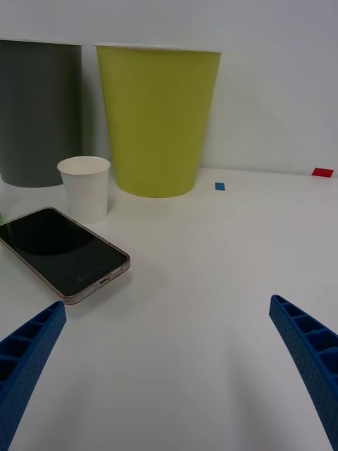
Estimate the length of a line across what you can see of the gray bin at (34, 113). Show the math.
Physical span ≈ 22.8 cm
Edges: (41, 43), (41, 187)
Span in pixels = 187 − 43 = 144 px
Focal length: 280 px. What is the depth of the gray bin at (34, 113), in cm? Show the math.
Distance = focal length × physical span ÷ span in pixels = 280 × 22.8 ÷ 144 = 44.3 cm
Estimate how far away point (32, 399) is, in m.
0.201
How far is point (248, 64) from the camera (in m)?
0.521
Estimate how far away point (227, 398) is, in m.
0.209
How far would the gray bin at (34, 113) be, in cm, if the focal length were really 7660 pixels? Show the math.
Distance = focal length × physical span ÷ span in pixels = 7660 × 22.8 ÷ 144 = 1212.8 cm
